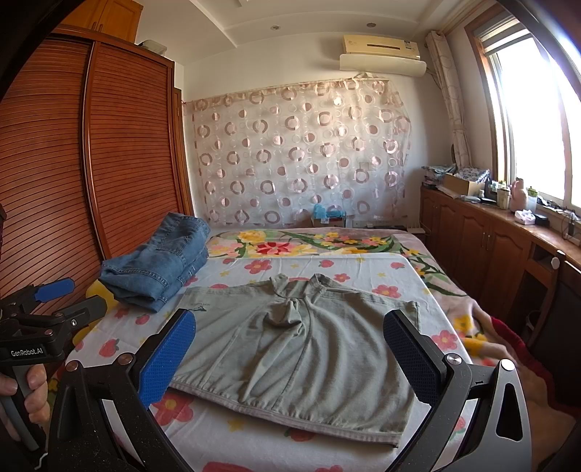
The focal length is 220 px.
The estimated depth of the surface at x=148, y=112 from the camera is 37 in.
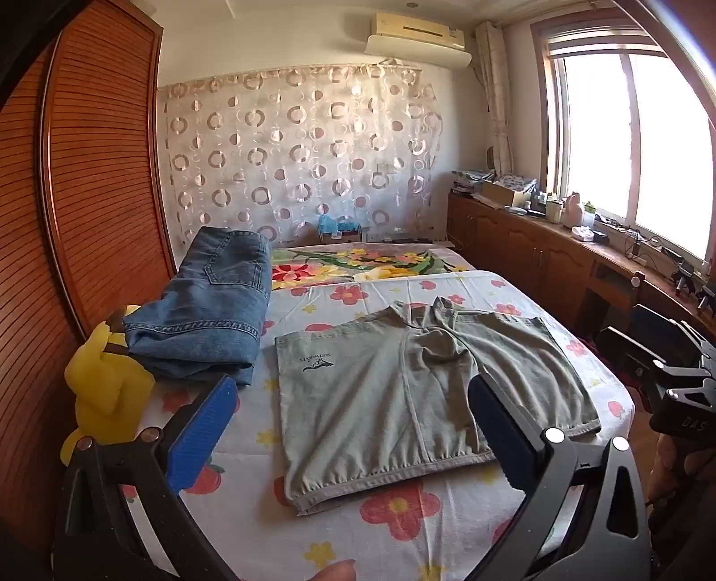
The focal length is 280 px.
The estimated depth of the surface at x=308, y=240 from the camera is 83 in.
